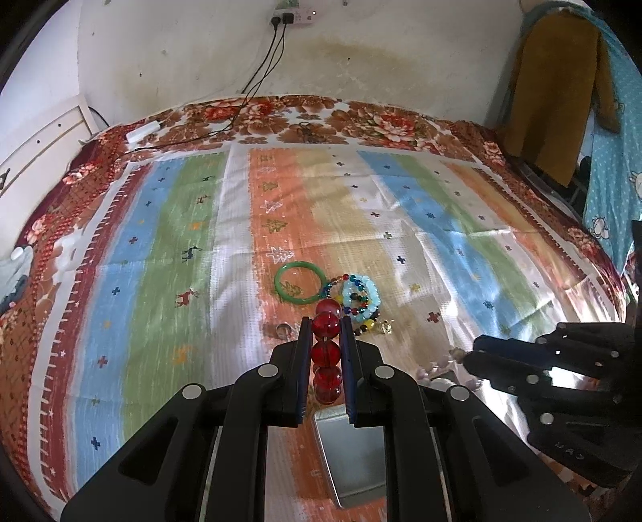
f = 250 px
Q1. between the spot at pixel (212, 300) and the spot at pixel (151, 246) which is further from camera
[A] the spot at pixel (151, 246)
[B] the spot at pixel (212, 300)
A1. A

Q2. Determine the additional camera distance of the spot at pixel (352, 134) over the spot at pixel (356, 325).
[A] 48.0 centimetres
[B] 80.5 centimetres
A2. A

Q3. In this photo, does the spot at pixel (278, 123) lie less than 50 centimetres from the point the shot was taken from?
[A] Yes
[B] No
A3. B

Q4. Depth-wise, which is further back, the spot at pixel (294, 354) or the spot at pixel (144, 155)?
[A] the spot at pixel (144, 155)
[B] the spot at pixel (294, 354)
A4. A

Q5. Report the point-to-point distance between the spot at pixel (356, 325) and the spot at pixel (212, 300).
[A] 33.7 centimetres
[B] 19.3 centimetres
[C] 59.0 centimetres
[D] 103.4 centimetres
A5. B

